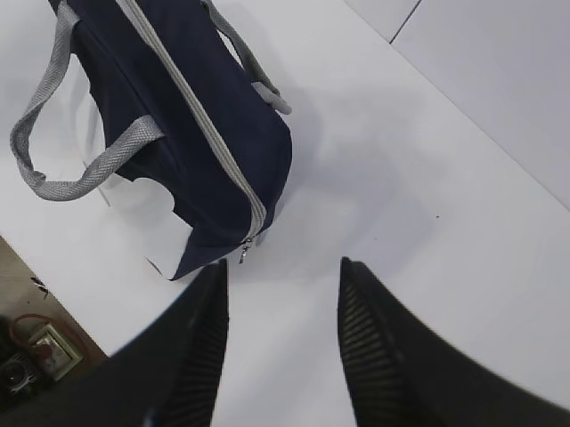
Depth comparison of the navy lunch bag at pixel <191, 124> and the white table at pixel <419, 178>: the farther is the white table.
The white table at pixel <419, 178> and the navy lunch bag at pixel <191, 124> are thirty-eight centimetres apart.
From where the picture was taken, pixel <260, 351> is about forty-seven centimetres away.
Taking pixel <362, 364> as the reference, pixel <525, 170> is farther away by fifty-eight centimetres.
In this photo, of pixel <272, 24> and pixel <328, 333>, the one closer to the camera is pixel <328, 333>.
